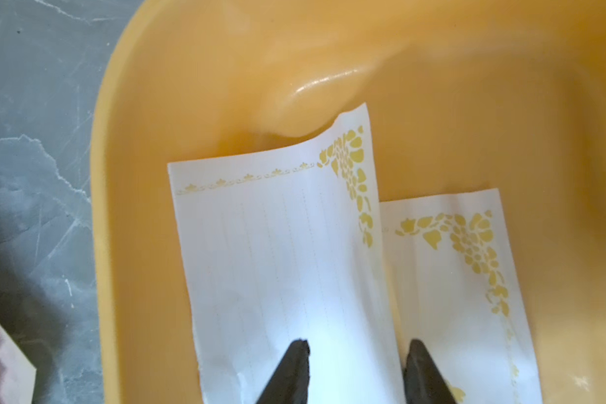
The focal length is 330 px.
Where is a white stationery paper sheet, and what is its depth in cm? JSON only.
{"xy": [277, 215], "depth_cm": 13.4}
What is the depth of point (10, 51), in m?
0.198
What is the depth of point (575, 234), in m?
0.116
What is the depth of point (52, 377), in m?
0.181
